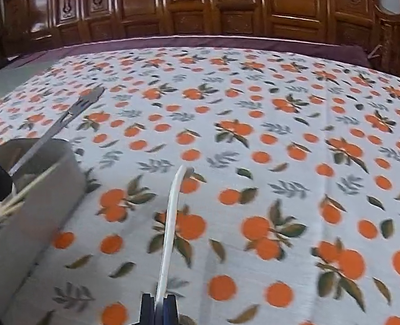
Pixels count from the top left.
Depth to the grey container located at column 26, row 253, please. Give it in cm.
Roughly 21.6 cm.
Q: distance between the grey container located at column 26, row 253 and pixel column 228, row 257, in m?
Roughly 0.168 m.
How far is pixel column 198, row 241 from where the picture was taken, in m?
Roughly 0.239 m.
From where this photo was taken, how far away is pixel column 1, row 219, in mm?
Roughly 251 mm.
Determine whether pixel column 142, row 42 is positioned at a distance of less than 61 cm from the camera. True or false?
False.
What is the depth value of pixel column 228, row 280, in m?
Roughly 0.208 m.
